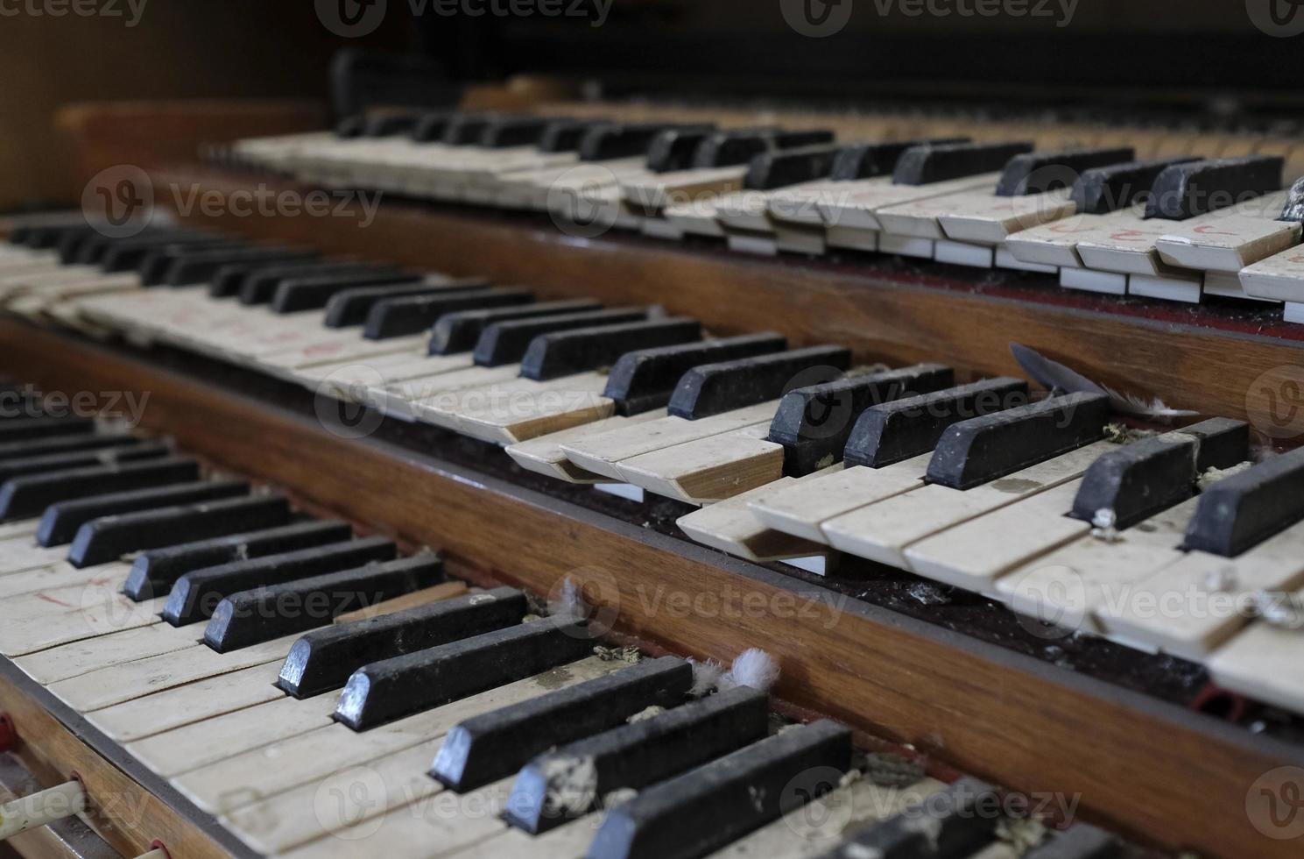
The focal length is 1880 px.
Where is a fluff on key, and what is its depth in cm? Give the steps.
Location: (736, 675)
Endpoints: (693, 680), (778, 666)
Apparent span = √((778 - 693)² + (680 - 666)²) = 86 px
True span ≈ 2.3 cm
Distance = focal length × true span / apparent span = 1880 × 2.3 / 86 = 50.3 cm
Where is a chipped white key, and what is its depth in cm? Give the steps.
Location: (944, 507)
Endpoints: (832, 546), (1111, 447)
Apparent span = √((1111 - 832)² + (546 - 447)²) = 296 px
True span ≈ 7.3 cm
Distance = focal length × true span / apparent span = 1880 × 7.3 / 296 = 46.4 cm
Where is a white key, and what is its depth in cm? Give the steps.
Location: (354, 747)
Endpoints: (186, 794), (612, 664)
Apparent span = √((612 - 186)² + (794 - 664)²) = 445 px
True span ≈ 11.1 cm
Distance = focal length × true span / apparent span = 1880 × 11.1 / 445 = 46.9 cm
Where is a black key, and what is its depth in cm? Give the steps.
Location: (553, 720)
Endpoints: (432, 768), (690, 670)
Apparent span = √((690 - 432)² + (768 - 670)²) = 276 px
True span ≈ 6.9 cm
Distance = focal length × true span / apparent span = 1880 × 6.9 / 276 = 47.0 cm
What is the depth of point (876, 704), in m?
0.472
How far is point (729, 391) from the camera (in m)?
0.560
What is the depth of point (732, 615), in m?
0.502
